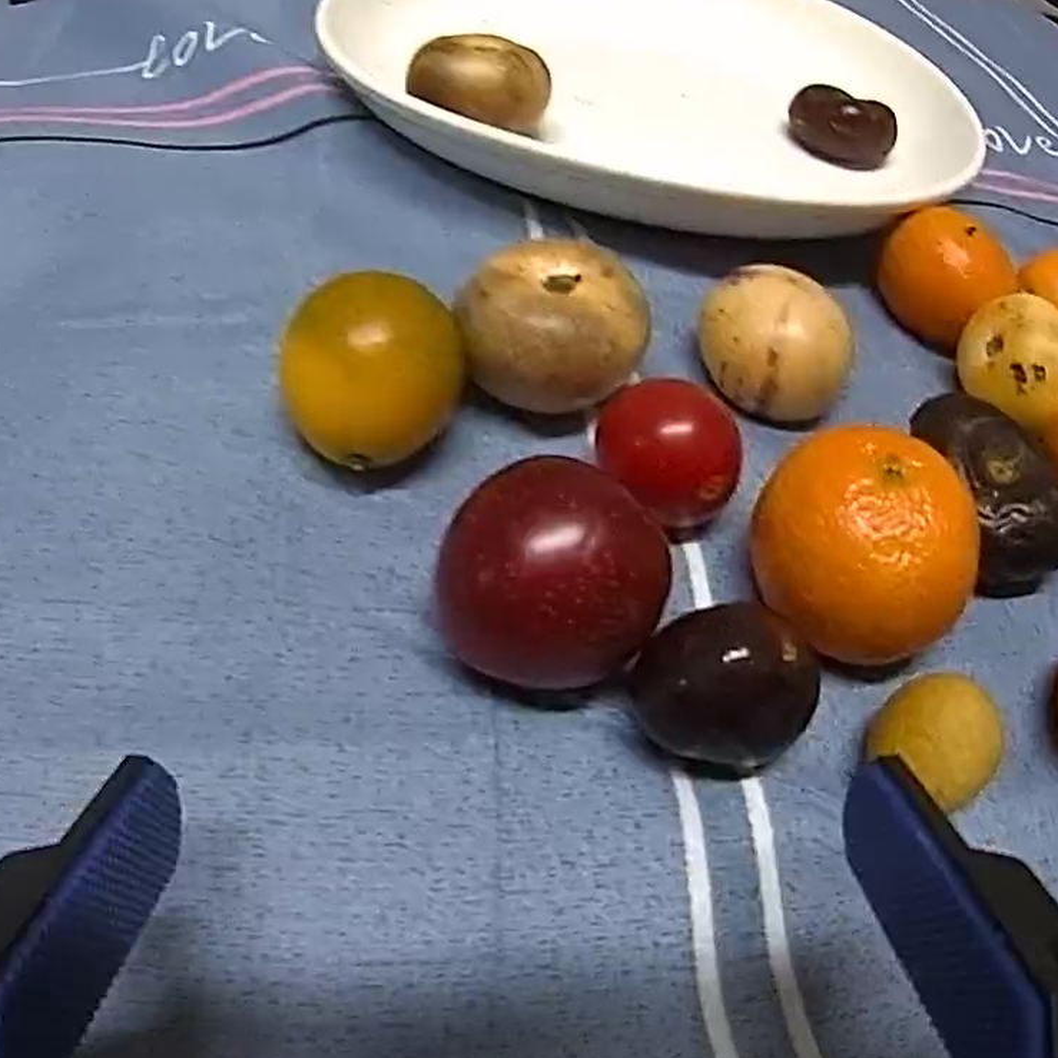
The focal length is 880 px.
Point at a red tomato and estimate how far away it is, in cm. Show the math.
Position in the image: (663, 433)
Edges: (616, 393), (729, 497)
Apparent span = √((729 − 616)² + (497 − 393)²) = 154 px
Real span ≈ 3.0 cm
Depth = focal length × real span / apparent span = 880 × 3.0 / 154 = 17.1 cm
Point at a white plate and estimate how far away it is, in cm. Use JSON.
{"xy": [679, 57], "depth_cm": 33.6}
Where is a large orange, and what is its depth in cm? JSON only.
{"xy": [862, 543], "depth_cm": 14.3}
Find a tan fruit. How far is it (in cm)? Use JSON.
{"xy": [775, 335], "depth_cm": 19.2}
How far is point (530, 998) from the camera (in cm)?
11.9
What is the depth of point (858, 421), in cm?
21.0
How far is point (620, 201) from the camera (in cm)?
22.6
